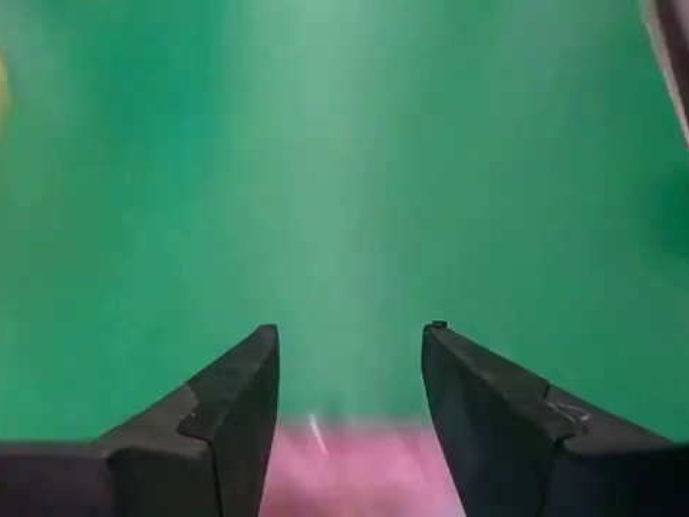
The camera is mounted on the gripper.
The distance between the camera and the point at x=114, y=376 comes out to twenty centimetres.
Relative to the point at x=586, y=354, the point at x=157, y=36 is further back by five centimetres.
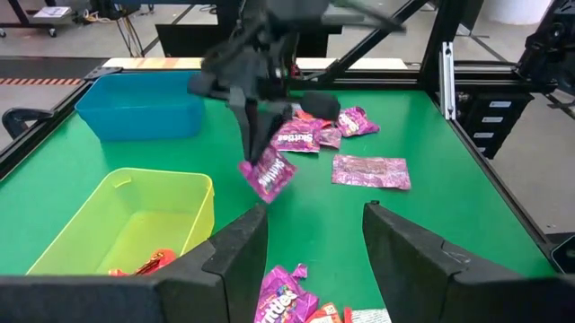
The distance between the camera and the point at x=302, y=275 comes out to thirty-one centimetres.
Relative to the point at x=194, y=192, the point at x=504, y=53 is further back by two hundred sixty-four centimetres.
